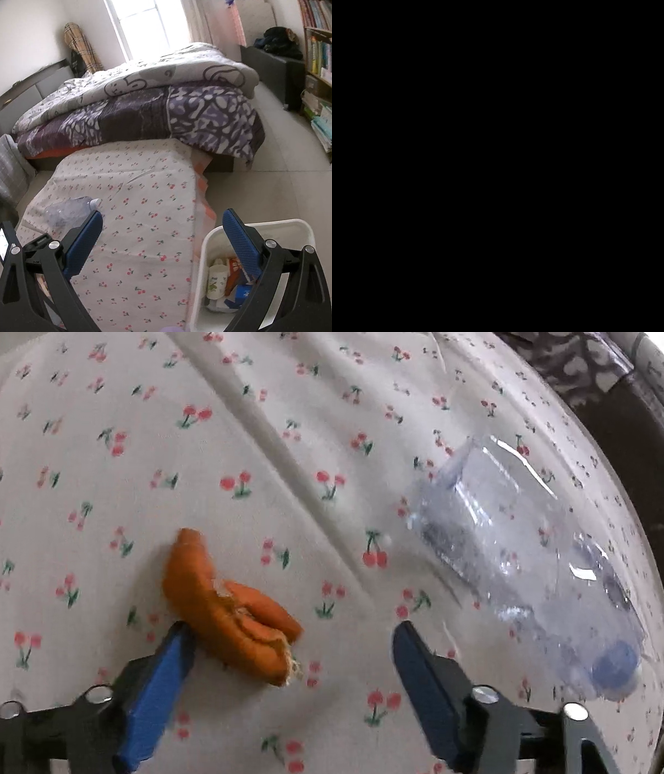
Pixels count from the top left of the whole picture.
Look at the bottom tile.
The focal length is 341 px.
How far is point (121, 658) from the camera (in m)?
0.109
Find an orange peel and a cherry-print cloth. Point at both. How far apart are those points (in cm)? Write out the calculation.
Orange peel: at (222, 610), depth ≈ 10.5 cm
Cherry-print cloth: at (76, 491), depth ≈ 12.8 cm
Offset across the image ≈ 8.7 cm
Depth offset = 12.8 − 10.5 = 2.3 cm
Total distance = √(offset across the image² + depth offset²) = √(8.7² + 2.3²) = 9.0 cm
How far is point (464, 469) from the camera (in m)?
0.175
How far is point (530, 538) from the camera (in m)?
0.168
